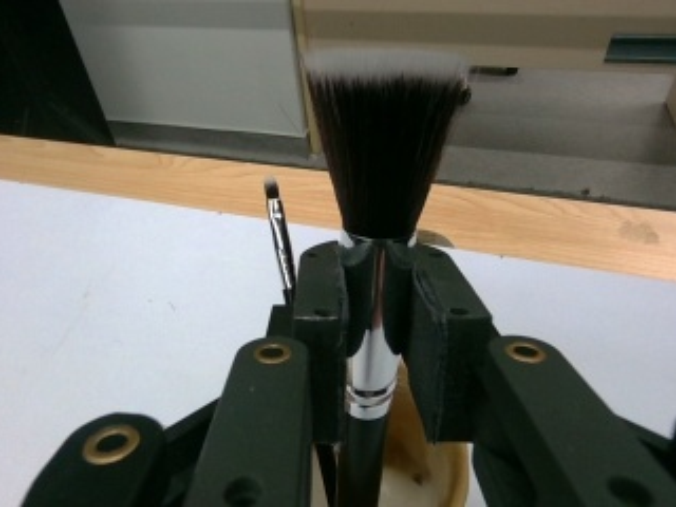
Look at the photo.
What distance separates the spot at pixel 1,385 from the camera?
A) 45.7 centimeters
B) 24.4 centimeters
B)
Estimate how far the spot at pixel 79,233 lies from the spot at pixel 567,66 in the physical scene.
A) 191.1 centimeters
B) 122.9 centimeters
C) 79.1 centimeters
B)
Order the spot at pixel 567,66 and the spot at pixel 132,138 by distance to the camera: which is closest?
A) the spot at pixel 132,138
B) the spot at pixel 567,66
B)
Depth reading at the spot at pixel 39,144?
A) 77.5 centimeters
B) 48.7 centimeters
B)
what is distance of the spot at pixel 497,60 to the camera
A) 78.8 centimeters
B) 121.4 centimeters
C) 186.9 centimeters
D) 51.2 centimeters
B)
